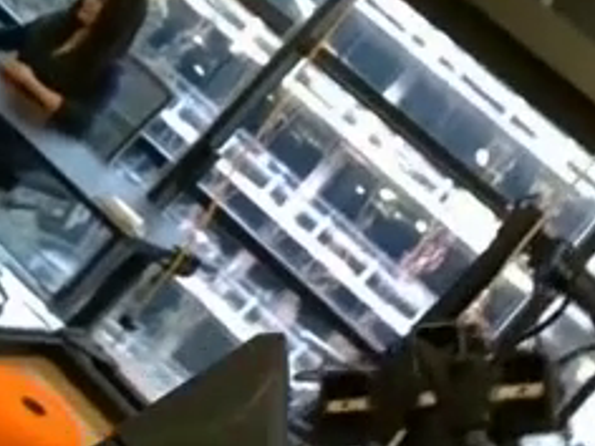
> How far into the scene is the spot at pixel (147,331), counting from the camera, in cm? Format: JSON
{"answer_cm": 354.1}
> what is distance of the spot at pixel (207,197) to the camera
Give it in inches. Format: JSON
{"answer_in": 140.2}
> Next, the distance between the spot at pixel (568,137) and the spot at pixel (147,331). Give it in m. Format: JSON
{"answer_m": 1.942}
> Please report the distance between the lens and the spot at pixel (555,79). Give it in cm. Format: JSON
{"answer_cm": 329.5}
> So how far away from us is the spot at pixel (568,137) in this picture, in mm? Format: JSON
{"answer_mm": 3247}
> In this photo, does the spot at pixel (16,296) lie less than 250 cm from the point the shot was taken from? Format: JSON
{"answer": false}
